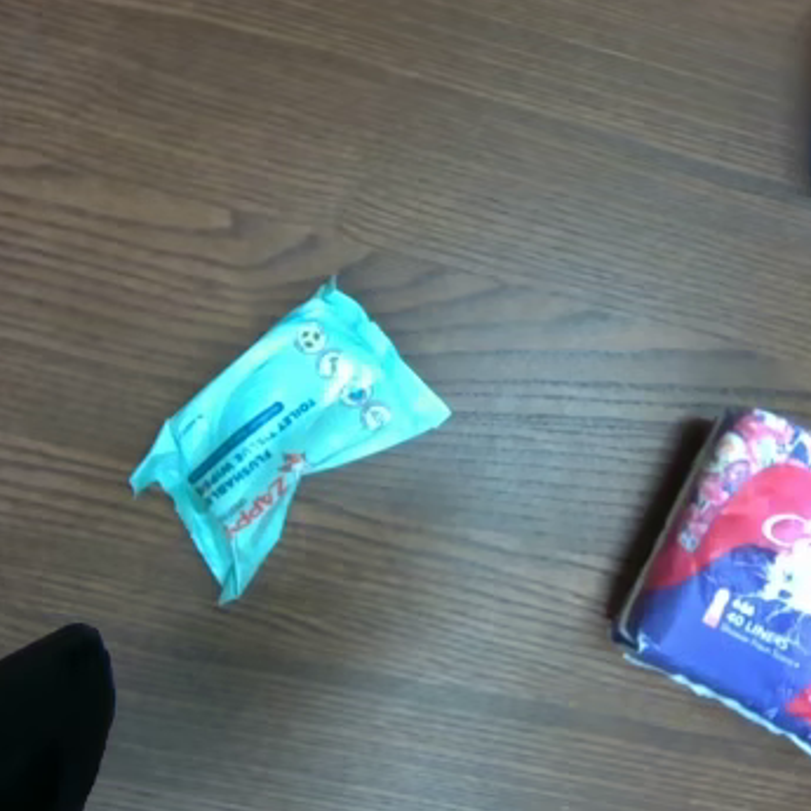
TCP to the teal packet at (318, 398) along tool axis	224 mm
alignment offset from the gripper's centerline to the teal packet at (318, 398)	left by 76 mm, down by 72 mm
